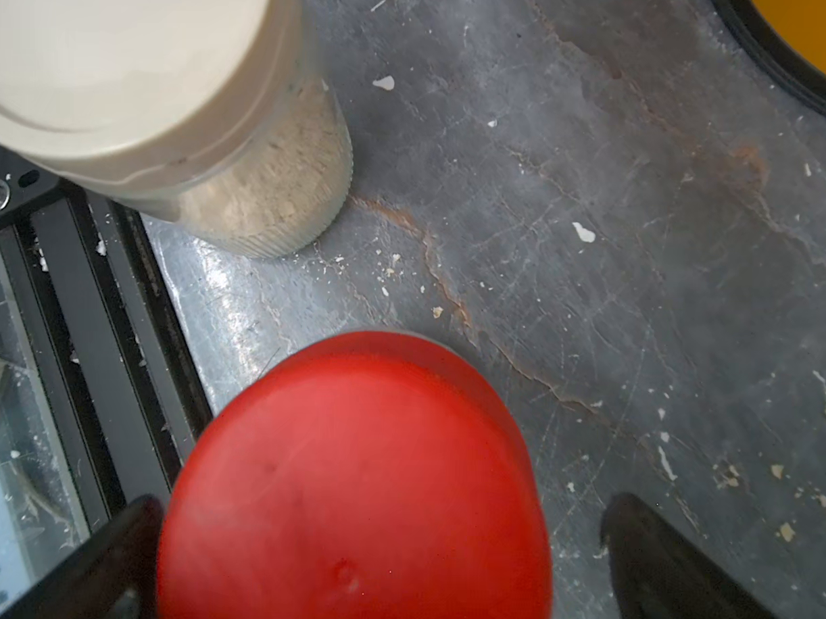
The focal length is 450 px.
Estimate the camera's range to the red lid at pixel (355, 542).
Approximately 70 mm

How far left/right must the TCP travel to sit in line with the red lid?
6 mm left

